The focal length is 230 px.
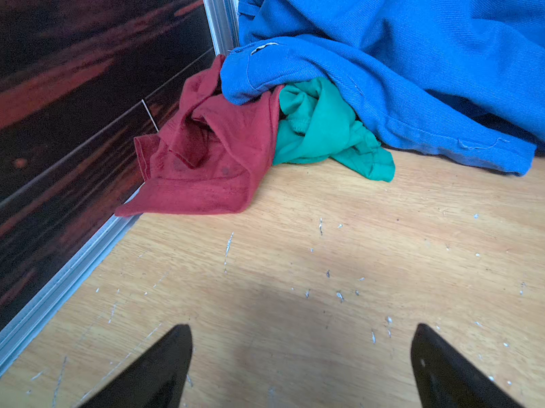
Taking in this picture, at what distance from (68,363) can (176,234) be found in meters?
0.106

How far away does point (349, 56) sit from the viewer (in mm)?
228

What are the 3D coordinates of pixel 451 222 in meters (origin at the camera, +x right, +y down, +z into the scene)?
(0.171, 0.017, 0.204)

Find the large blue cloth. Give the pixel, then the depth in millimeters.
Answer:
(457, 70), 199 millimeters

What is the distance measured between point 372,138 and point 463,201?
0.109 metres

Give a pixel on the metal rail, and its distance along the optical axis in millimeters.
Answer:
(67,275), 230 millimeters

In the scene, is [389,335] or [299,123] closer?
[389,335]

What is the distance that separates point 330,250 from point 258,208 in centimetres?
8.2

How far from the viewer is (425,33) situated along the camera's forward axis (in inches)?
7.76

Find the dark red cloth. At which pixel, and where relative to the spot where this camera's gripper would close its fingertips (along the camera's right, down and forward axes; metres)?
[209, 159], offset (-0.077, -0.098, 0.172)

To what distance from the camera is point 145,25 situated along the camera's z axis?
0.290 metres

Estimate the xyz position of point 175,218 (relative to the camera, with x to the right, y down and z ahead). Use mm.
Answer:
(-95, 14, 239)

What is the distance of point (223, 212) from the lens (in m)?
0.231

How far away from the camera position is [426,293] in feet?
0.554

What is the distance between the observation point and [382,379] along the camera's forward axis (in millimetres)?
141

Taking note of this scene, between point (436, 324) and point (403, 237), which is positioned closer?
point (436, 324)

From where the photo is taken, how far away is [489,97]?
0.652ft

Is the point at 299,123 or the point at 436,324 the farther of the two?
the point at 299,123

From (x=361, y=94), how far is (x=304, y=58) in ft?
0.221

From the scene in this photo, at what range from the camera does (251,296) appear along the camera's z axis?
0.595 ft
